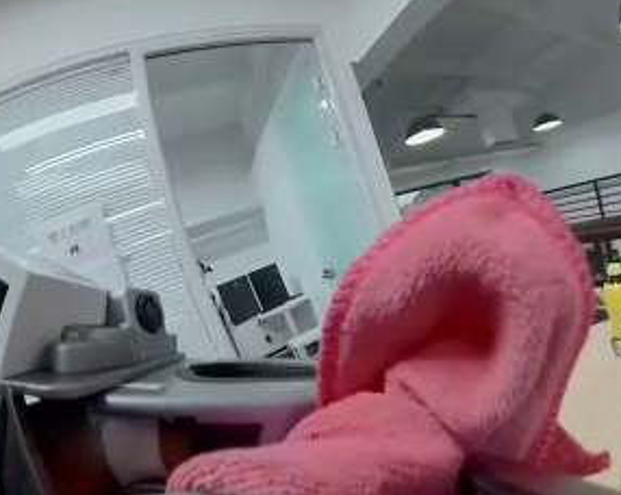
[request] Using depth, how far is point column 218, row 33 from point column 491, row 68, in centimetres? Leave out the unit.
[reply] 549.9
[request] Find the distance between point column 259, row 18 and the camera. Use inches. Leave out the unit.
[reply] 76.4
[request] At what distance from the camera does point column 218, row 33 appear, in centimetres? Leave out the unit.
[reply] 186.3
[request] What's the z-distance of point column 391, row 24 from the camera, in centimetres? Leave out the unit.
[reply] 168.4
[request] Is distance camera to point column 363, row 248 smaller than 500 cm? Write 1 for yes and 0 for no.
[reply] 1
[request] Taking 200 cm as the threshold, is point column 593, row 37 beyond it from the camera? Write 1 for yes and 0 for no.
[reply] 1
